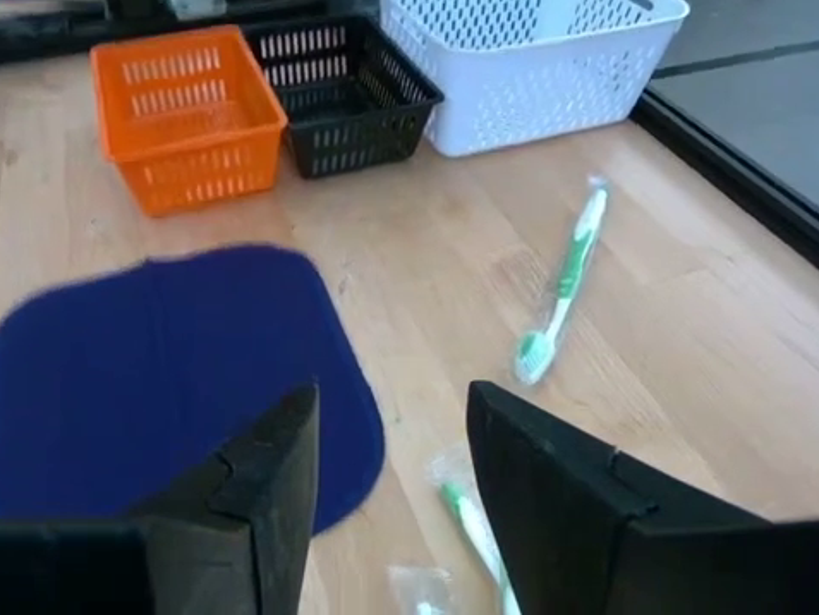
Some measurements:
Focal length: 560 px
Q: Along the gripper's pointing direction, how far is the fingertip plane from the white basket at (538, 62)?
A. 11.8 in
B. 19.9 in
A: A
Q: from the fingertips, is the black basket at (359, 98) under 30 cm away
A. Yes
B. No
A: B
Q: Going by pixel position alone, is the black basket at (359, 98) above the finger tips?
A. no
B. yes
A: B
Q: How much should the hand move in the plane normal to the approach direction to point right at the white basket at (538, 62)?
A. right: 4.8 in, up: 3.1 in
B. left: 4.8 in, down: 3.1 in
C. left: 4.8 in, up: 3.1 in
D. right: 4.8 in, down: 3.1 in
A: A
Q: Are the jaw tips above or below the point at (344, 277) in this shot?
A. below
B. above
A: A
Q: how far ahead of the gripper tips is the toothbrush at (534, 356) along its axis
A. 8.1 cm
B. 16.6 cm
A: B
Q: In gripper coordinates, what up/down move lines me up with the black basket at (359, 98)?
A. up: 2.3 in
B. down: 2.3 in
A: A
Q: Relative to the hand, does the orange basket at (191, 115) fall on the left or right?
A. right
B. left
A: B
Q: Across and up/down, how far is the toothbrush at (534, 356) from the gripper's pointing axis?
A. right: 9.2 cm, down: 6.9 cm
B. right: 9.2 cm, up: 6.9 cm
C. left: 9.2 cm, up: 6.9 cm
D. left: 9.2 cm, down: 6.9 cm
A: A
